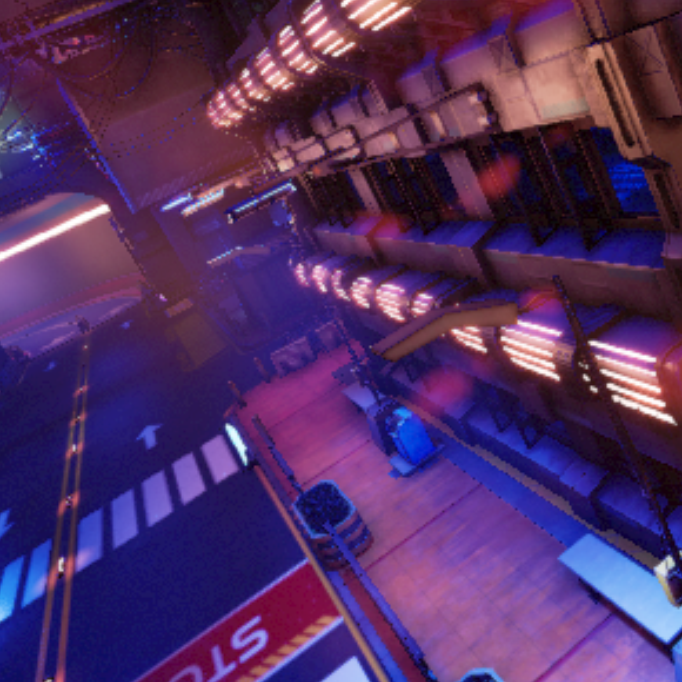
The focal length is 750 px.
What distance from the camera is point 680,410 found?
22.0 ft

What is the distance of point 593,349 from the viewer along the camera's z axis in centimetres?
785

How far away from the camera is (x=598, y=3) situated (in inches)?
220

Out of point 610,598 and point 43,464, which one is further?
point 43,464

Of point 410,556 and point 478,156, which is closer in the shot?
point 478,156

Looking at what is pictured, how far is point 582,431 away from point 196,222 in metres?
52.7

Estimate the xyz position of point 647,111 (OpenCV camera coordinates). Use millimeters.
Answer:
(2534, -1901, 5753)

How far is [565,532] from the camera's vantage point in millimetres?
12921

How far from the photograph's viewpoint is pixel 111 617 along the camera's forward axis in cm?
1942

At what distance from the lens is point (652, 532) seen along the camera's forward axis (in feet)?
35.8

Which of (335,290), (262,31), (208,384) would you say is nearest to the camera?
(262,31)

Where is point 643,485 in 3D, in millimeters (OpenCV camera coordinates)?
(3196, 1517, 7673)

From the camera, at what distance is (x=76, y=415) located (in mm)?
40339

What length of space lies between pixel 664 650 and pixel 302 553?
29.8 ft

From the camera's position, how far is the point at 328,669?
13618 millimetres

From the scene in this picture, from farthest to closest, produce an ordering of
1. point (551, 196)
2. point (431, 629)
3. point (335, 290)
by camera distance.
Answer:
point (335, 290), point (431, 629), point (551, 196)

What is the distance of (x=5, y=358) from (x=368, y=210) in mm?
52574

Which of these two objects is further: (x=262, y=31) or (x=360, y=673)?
(x=262, y=31)

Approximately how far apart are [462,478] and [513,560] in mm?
3316

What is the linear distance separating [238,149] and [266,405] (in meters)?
13.7

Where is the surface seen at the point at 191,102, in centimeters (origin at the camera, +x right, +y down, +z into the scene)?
(-593, -991, 3161)

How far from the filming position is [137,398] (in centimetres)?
3741

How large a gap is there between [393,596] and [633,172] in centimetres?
919
